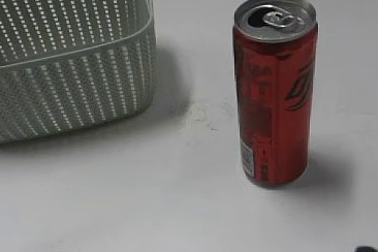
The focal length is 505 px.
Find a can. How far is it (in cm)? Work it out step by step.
Location: (275, 91)
Opposite edges: (236, 91), (312, 91)
Size in pixels = 312 − 236 = 76 px
Physical size ≈ 5.1 cm
Distance = focal length × physical size / size in pixels = 505 × 5.1 / 76 = 33.9 cm
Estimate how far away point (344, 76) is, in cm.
48.6
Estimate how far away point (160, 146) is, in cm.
44.7
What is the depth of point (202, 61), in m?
0.523
